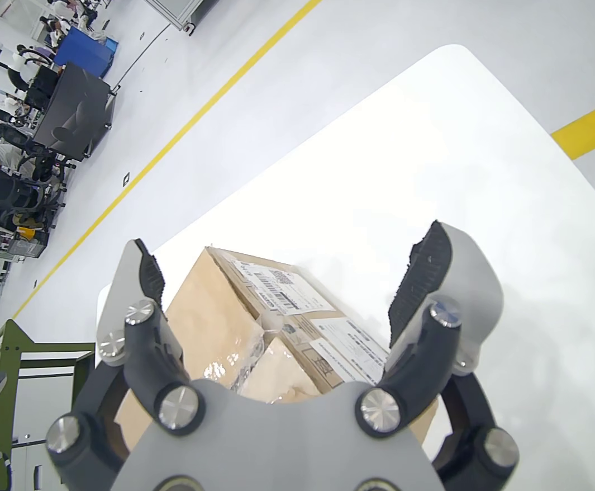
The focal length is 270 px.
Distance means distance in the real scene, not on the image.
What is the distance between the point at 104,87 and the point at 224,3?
7.477 feet

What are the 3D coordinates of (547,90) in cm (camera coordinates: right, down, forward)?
(78.4, -48.0, 75.8)

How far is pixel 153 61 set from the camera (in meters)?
2.879

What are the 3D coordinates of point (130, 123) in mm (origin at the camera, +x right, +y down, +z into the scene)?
(-1929, -1382, 2835)

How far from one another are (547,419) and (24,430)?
2.139 m

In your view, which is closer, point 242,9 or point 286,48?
point 286,48

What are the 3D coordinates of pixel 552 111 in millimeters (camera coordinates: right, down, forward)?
(772, -399, 738)

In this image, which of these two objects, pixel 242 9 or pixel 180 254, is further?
pixel 242 9

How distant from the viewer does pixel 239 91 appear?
1.739 meters

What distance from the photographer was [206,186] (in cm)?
172.2

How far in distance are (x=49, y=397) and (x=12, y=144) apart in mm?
3815

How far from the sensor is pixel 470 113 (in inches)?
11.80

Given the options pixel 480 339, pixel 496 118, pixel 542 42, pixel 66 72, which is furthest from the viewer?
pixel 66 72

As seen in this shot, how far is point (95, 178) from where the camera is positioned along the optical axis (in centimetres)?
310.4

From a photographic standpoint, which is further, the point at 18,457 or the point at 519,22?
the point at 18,457

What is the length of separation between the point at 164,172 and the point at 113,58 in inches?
138.25

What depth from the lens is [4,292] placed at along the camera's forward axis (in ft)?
13.218

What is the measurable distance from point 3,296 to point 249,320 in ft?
20.146

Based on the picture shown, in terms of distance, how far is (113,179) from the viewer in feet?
8.959

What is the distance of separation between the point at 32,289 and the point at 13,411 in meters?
4.183

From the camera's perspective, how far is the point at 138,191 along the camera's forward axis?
229.6 centimetres

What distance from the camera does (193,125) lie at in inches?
78.78

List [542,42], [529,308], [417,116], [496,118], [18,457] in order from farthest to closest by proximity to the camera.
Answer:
[18,457]
[542,42]
[417,116]
[496,118]
[529,308]
